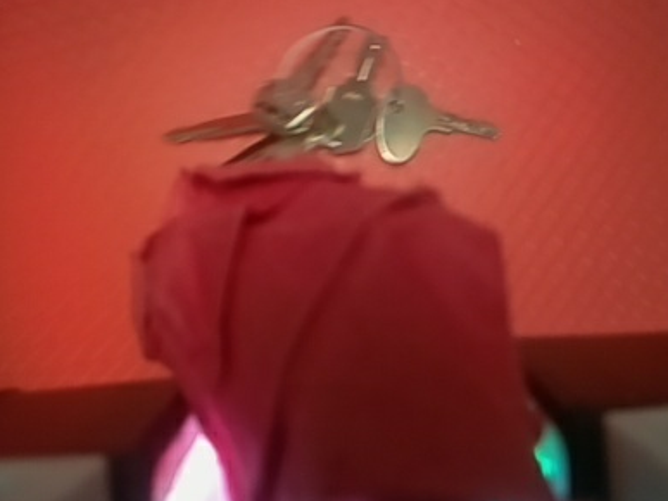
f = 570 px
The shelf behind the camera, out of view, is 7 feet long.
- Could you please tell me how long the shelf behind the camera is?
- The shelf behind the camera is 7 feet long.
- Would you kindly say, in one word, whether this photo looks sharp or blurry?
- Blurry
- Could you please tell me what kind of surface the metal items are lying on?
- They are lying on a red surface with a fine texture.
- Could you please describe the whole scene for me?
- A bunch of silver-coloured keys lies on a red, textured surface. In front of it, a dark red, creased item that looks like cloth or paper fills much of the lower part of the view. There is a bright pinkish-white glow at the lower left and a green glow at the lower right.
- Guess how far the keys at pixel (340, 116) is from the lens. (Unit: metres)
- That's 0.235 m.
